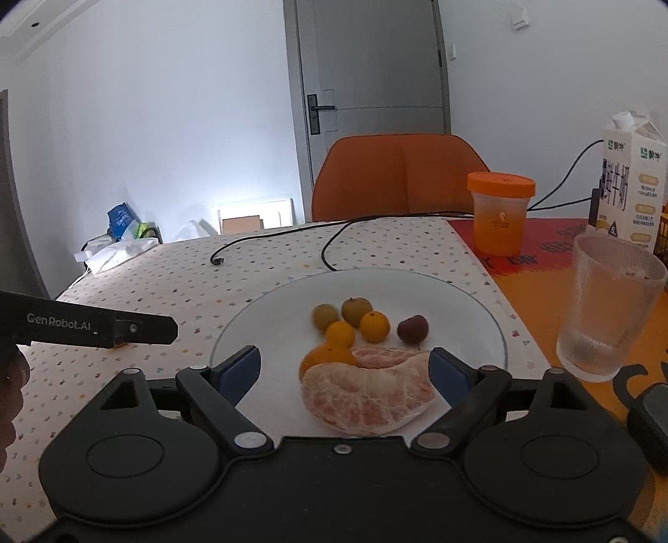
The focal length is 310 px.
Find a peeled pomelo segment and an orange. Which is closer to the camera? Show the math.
Peeled pomelo segment: at (355, 400), depth ≈ 17.1 cm
Orange: at (374, 325), depth ≈ 25.0 cm
Comparison: 17.1 < 25.0
Answer: peeled pomelo segment
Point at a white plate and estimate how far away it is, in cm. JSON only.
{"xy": [274, 323], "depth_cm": 26.5}
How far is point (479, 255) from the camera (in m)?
0.41
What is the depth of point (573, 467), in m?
0.04
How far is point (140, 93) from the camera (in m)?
1.41
